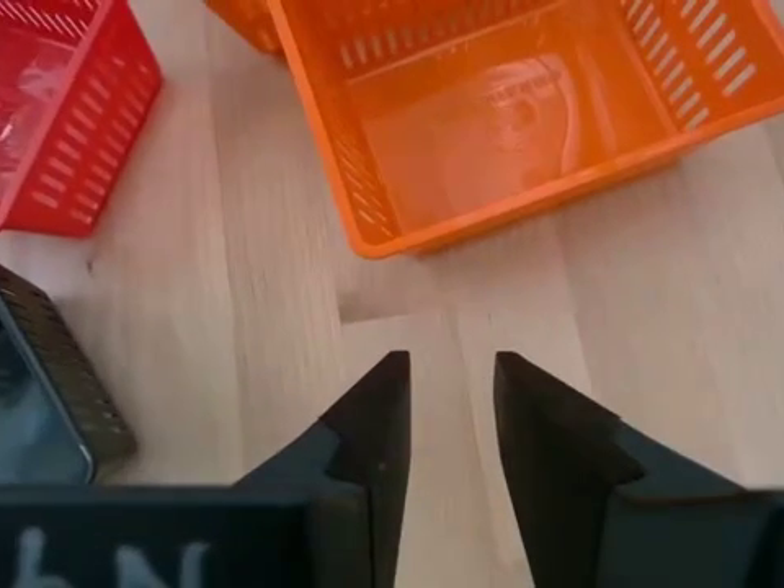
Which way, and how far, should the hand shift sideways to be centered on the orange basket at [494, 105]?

2.6 cm right

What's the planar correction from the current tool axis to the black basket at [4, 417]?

18.3 cm left, 7.2 cm down

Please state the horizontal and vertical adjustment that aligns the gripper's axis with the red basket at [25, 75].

19.2 cm left, 6.6 cm up

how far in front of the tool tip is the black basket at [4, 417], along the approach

9.5 cm

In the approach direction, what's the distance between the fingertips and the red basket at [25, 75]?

17.4 cm

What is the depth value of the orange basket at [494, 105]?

22.6 cm

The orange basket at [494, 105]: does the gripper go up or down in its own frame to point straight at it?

up

